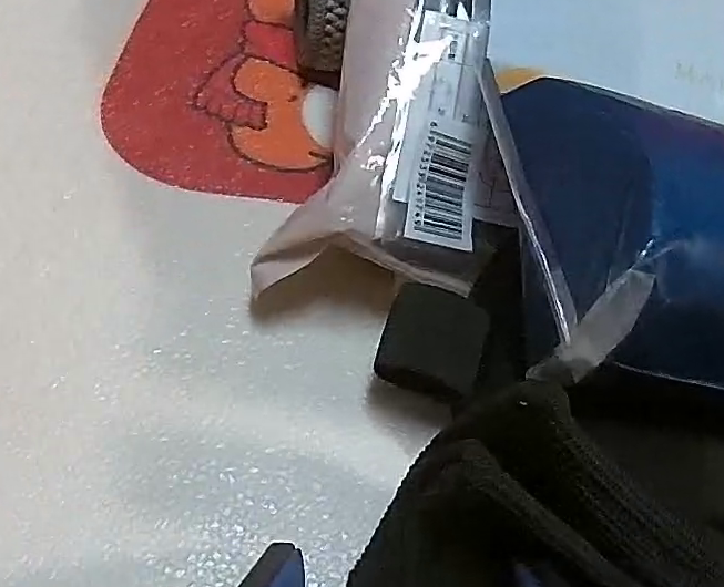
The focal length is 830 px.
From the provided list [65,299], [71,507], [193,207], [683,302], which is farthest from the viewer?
[193,207]

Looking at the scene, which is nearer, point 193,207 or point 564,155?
point 564,155

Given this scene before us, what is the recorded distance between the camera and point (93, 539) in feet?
0.538

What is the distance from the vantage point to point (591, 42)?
197 mm

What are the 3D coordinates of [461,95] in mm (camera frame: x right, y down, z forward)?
(24, -49, 200)

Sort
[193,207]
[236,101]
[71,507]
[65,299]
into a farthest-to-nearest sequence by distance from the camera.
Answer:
[236,101] > [193,207] > [65,299] > [71,507]

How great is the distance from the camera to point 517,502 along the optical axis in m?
0.127

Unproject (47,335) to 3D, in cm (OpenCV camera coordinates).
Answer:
(-7.7, 0.9, 19.3)

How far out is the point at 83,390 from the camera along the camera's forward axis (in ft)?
0.609

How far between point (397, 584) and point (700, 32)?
0.551 ft

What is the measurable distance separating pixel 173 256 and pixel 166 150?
4.2cm

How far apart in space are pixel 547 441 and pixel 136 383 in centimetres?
10.3

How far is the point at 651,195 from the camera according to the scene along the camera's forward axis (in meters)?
0.149

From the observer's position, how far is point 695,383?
0.517 feet

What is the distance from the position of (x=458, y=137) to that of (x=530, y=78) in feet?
0.077

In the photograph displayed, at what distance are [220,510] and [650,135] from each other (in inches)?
4.75

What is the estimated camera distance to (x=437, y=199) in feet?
0.635

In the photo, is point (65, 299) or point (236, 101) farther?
point (236, 101)

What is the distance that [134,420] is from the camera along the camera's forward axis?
0.183 m

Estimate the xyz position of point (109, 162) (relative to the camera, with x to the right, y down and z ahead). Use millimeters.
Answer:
(-73, -39, 231)

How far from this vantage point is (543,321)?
162 mm

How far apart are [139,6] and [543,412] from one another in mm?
227
